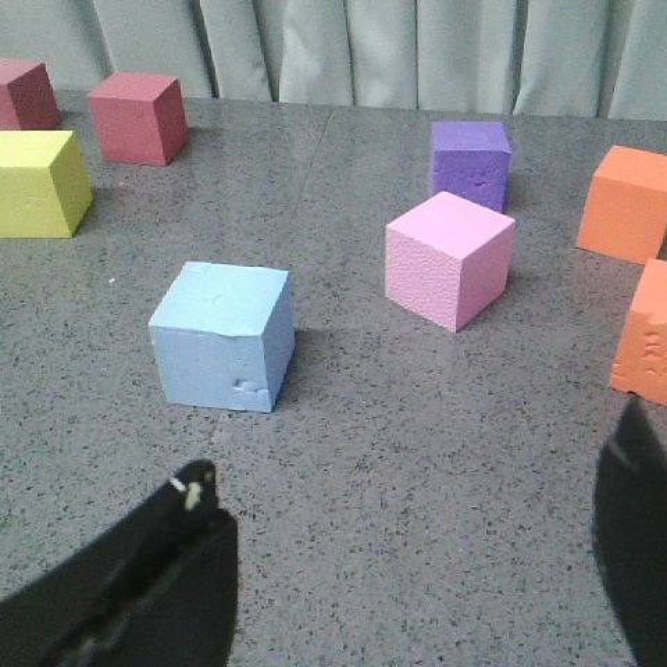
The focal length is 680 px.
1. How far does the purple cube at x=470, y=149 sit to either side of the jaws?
right: 51 millimeters
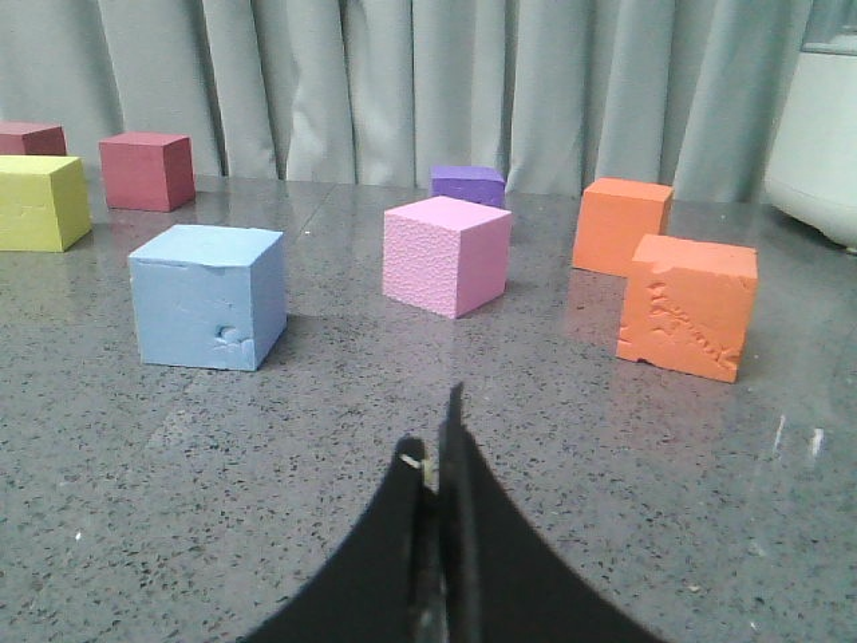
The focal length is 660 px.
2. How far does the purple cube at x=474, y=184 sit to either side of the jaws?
right: 35 millimeters
